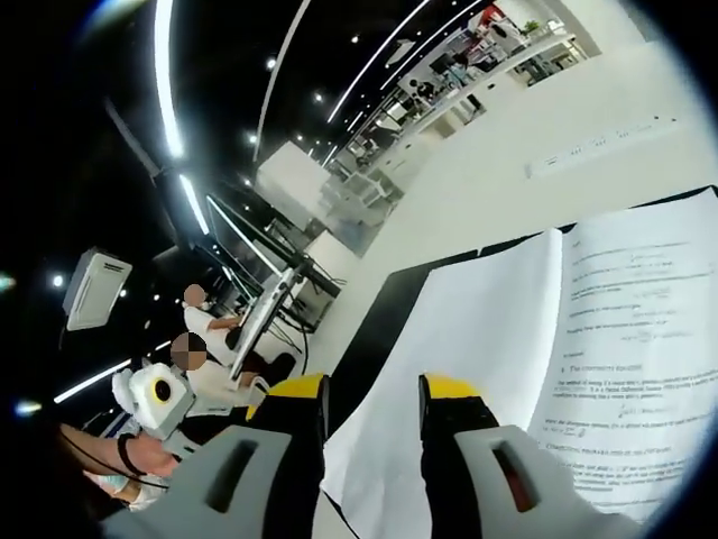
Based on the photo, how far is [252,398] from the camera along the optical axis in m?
1.225

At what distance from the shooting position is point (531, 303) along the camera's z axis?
15.1cm

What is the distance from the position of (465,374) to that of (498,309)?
6.2cm

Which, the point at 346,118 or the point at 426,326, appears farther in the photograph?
the point at 346,118

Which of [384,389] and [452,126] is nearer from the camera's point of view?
[384,389]

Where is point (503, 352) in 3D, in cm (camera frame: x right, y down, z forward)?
(10.1, 5.8, 14.9)

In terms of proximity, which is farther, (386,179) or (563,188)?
(386,179)

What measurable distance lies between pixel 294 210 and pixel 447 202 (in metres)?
4.259

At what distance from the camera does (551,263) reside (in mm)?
151

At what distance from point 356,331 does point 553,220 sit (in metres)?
0.322

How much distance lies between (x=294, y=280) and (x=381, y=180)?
2.807 meters

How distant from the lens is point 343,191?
11.349 ft

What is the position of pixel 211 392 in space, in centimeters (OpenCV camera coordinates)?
(-102.1, 77.1, 116.0)

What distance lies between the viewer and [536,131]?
29.6cm

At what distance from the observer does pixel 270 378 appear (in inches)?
53.82

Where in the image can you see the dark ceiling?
(226,67)

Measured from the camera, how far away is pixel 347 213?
3840 mm

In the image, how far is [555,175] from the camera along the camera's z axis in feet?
0.677
